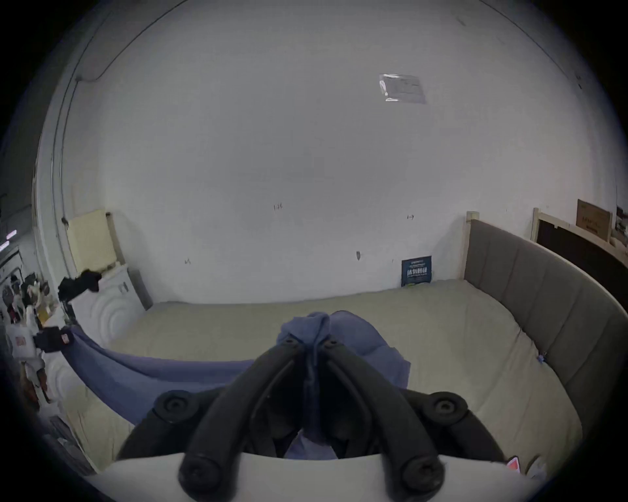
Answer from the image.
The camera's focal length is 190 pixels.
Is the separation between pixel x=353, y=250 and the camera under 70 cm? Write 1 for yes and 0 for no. 0
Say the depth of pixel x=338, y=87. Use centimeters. Roughly 61 cm
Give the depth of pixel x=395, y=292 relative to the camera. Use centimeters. Roughly 83 cm
